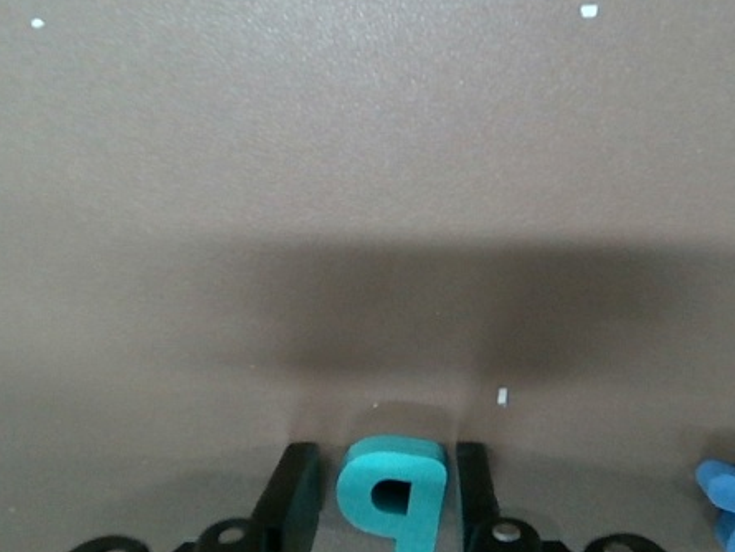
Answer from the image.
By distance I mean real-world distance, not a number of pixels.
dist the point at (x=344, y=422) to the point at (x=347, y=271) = 3.7 cm
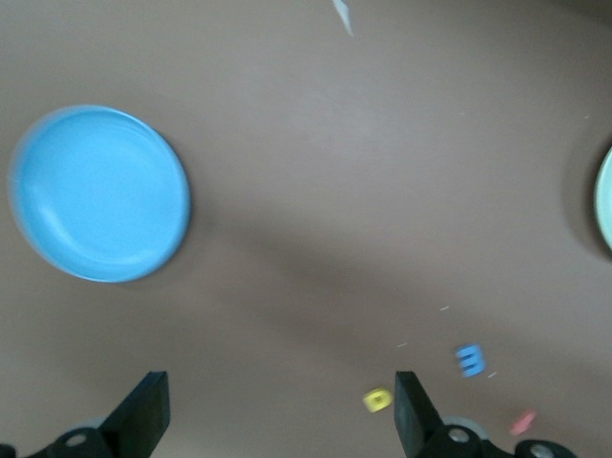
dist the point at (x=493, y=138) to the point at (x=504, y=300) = 19.1 cm
